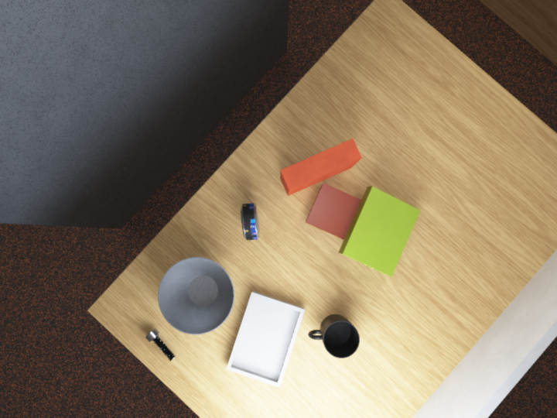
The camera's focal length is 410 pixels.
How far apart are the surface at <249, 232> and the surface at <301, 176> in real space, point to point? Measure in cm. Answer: 17.3cm
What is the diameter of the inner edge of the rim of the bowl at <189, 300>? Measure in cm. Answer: 16.4cm
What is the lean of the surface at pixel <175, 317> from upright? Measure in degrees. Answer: 26 degrees
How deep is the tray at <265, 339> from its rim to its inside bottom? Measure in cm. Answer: 1.9cm
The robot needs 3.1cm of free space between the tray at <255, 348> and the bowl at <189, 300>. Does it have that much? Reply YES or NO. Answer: YES
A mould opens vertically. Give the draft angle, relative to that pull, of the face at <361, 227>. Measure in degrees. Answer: 78 degrees
